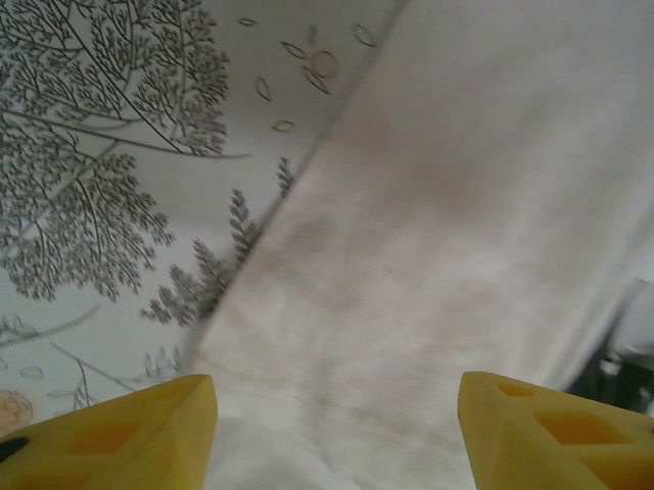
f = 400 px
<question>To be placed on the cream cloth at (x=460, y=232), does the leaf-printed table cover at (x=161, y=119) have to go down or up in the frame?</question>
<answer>Down</answer>
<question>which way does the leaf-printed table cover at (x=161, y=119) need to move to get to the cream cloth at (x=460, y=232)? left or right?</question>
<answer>Right</answer>
